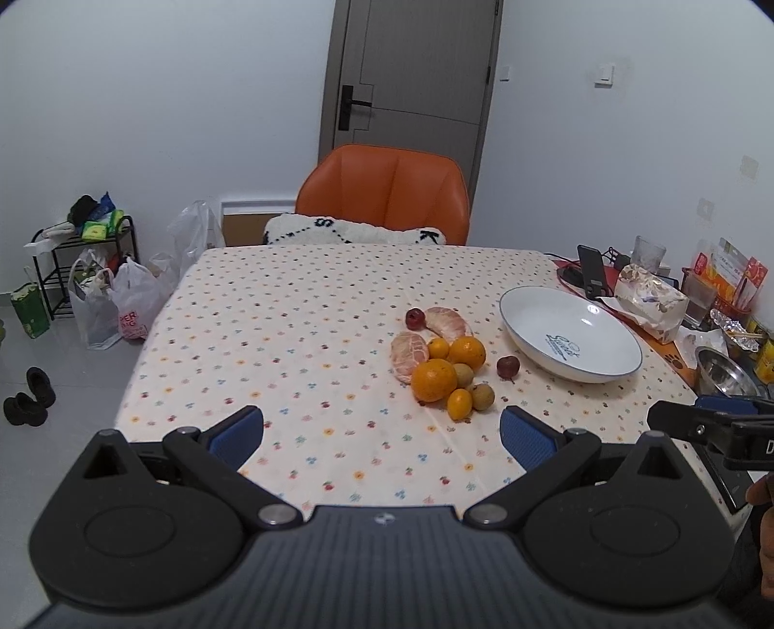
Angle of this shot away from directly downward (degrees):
59
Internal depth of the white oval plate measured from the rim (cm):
3
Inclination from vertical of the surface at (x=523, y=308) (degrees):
50
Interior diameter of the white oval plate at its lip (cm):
19
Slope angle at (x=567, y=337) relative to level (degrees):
4
